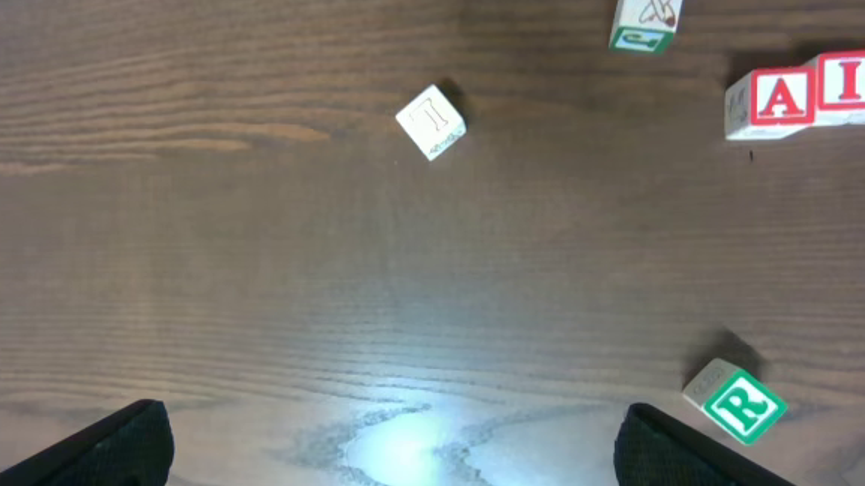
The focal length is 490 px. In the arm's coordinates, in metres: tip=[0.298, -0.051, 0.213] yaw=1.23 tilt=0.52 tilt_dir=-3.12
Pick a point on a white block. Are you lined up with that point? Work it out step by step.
White block: pixel (769, 99)
Spot straight below the gripper: (456, 318)
Offset right in the image ~ 0.162 m
Offset up in the image ~ 0.120 m
Image right, in the arm's axes = (cos(yaw), sin(yaw)) = (cos(1.23), sin(1.23)) = (0.334, 0.942)
Image up, in the arm's axes = (-sin(yaw), cos(yaw)) = (-0.942, 0.334)
Move = offset right * image right + offset up * image up = 0.162 * (0.334, 0.942) + 0.120 * (-0.942, 0.334) = (-0.059, 0.193) m
Goal = tip + move = (0.298, -0.051) + (-0.059, 0.193) = (0.239, 0.142) m
Distance to move = sqrt((-0.059)**2 + 0.193**2) = 0.202 m
Lined up (within 0.02 m)? 0.202 >= 0.02, so no
